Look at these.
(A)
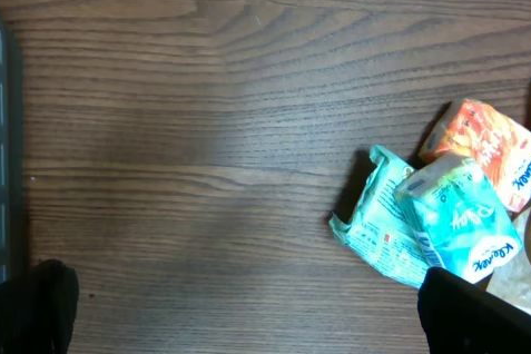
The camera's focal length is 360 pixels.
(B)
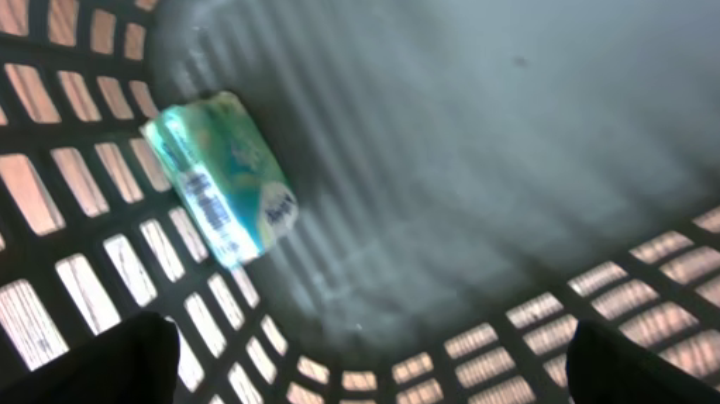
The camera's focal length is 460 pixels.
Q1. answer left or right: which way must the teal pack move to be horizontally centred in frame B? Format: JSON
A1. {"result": "right"}

